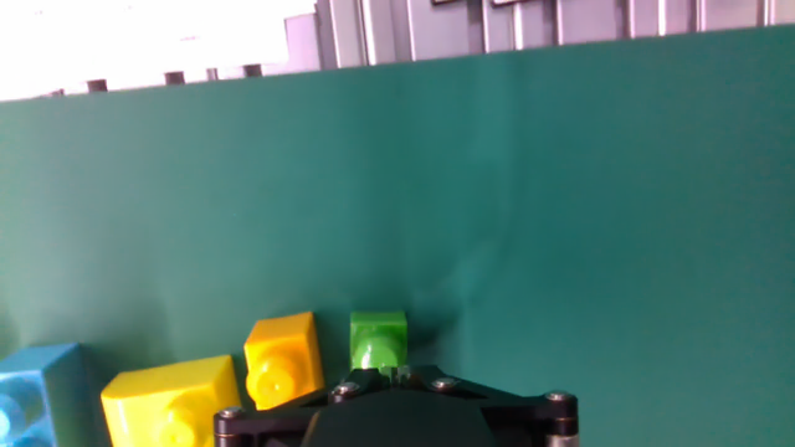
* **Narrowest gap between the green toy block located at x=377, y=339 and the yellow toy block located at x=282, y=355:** 0.017 m
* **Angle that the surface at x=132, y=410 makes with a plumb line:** 82 degrees
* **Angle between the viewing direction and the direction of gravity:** 10 degrees
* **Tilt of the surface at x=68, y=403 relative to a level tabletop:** 88 degrees
